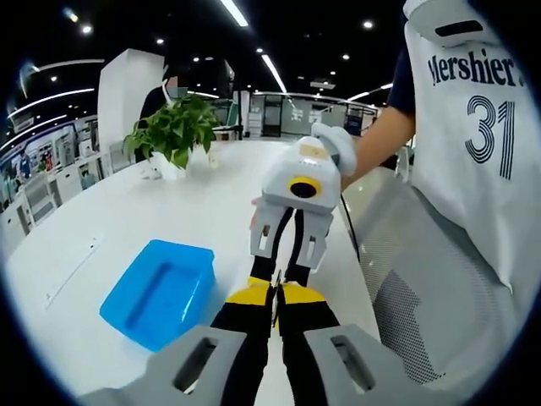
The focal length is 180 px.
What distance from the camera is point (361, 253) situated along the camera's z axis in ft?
1.12

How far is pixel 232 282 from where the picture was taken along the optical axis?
0.837ft

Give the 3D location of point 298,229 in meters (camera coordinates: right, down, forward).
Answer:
(0.028, 0.028, 0.194)

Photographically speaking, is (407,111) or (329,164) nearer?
(329,164)

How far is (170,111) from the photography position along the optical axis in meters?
0.53

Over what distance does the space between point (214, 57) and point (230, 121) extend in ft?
9.26

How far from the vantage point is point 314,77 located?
417.5cm

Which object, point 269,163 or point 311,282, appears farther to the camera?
point 269,163

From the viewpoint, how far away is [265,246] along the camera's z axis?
17.5 cm

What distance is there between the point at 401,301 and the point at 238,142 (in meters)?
1.68

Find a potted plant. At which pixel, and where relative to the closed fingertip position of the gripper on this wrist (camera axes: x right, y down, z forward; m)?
(173, 130), offset (-0.328, -0.297, 0.366)

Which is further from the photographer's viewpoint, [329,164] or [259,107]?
[259,107]

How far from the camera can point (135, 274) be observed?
0.19 meters

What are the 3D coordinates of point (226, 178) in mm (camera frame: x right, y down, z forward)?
(-182, -96, 669)

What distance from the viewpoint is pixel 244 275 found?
0.889 feet

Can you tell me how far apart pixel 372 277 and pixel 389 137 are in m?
0.27

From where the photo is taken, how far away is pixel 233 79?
1599 millimetres

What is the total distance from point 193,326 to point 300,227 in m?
0.18
